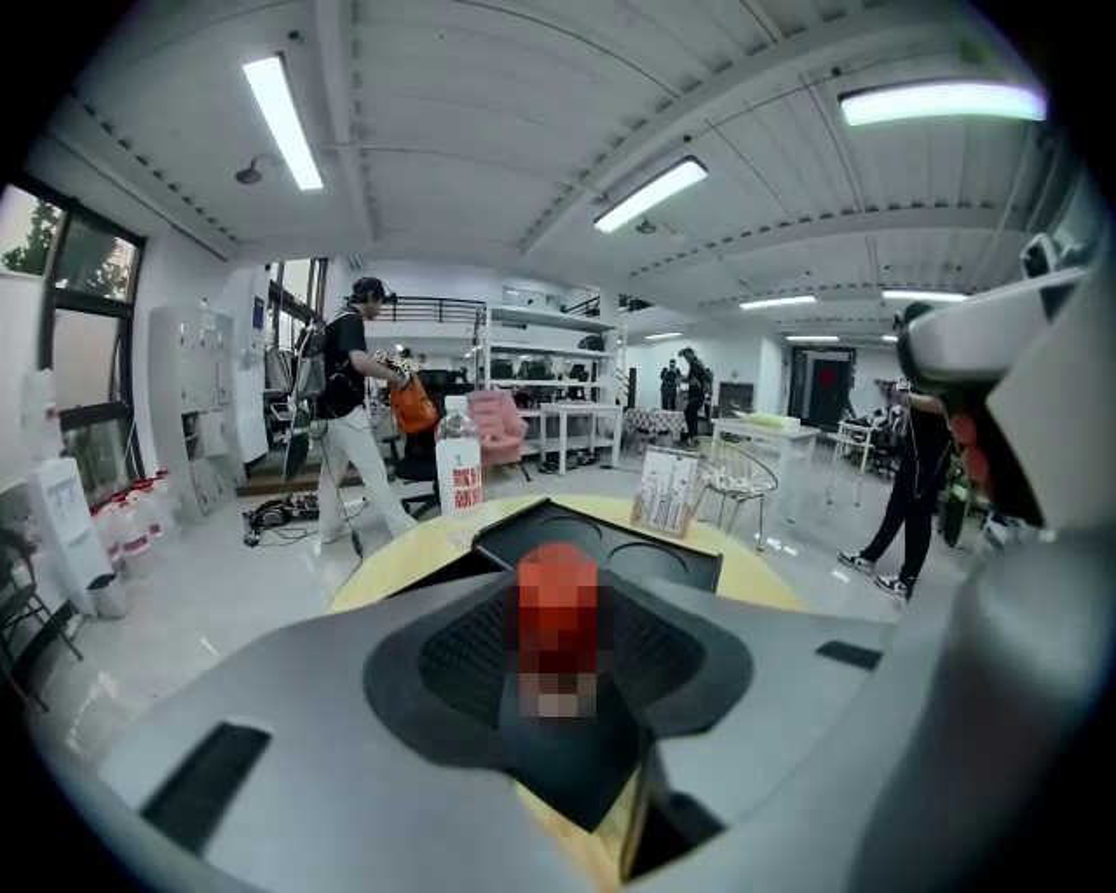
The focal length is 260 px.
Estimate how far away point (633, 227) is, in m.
2.50
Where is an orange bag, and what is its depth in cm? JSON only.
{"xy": [412, 407], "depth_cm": 161.4}
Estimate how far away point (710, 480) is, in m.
1.43
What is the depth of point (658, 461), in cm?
45.3
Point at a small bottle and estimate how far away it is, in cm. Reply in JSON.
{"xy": [459, 438], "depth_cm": 35.3}
